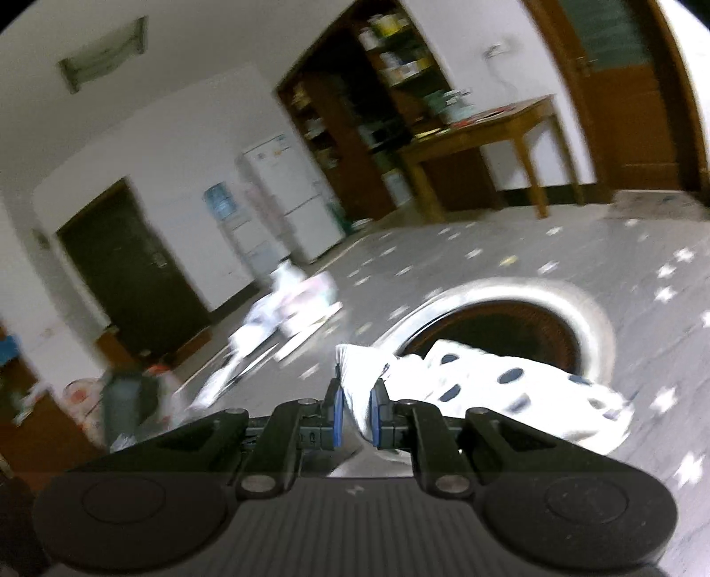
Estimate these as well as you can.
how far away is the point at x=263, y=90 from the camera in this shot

133.7 in.

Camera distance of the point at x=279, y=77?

133.9 in.

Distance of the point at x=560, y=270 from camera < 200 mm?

No.

